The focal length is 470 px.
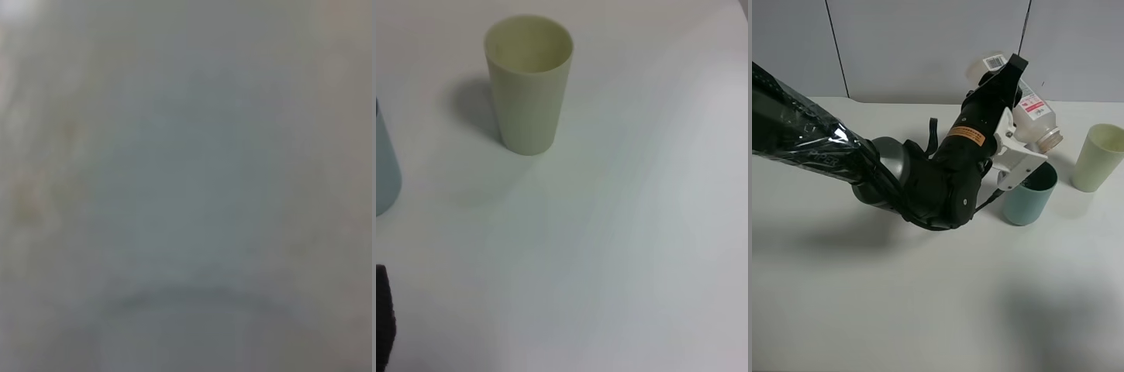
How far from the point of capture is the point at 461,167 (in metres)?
0.428

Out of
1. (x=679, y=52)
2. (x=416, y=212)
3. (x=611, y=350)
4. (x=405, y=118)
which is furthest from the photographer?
(x=679, y=52)

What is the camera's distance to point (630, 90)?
0.510m

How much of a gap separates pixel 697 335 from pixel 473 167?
236mm

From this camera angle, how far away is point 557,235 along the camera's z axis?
0.392 metres

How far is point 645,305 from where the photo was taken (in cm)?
36.0

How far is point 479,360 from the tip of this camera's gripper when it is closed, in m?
0.234

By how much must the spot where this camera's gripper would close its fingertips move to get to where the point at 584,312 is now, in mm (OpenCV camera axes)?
(12, 64, 233)

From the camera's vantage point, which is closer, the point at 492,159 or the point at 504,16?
the point at 492,159

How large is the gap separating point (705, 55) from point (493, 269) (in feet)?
1.199

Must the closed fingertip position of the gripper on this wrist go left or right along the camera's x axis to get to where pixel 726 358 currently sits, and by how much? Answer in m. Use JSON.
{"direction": "right", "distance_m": 0.113}

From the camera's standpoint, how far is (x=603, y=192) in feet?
1.390

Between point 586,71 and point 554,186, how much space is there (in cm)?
16.6

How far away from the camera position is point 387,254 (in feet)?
1.218

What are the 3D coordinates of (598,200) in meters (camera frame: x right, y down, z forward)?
(0.033, 0.013, 0.417)

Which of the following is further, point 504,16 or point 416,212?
point 504,16

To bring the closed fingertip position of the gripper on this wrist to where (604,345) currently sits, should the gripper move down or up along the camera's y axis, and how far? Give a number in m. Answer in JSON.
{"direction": "down", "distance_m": 0.084}

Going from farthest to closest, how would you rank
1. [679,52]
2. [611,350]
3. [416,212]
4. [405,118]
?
[679,52], [405,118], [416,212], [611,350]

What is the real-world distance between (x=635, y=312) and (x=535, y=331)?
7.7cm

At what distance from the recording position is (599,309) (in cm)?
35.5

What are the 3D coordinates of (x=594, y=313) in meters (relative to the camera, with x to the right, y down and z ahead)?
(0.025, 0.096, 0.353)

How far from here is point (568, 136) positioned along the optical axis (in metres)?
0.461

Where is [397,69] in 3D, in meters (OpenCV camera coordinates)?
(-0.174, -0.123, 0.501)

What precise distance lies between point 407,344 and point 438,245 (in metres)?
0.080

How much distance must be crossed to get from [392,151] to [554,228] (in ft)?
0.476

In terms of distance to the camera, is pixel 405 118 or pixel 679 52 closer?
pixel 405 118

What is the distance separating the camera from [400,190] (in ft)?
1.334
